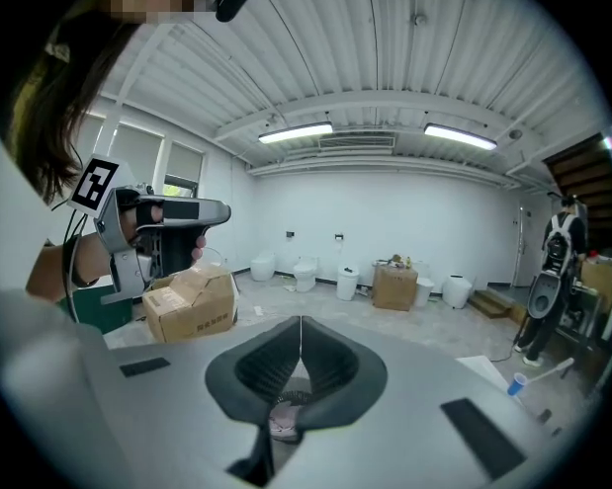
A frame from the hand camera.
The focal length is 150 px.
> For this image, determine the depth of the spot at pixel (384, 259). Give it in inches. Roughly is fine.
108 inches
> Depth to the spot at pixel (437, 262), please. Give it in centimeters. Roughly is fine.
237 centimeters
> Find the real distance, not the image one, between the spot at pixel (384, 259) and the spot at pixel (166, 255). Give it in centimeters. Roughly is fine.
314 centimeters
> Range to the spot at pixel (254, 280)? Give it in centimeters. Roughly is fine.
308 centimeters
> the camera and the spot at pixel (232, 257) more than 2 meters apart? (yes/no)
yes
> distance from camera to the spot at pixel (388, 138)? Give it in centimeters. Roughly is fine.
186 centimeters
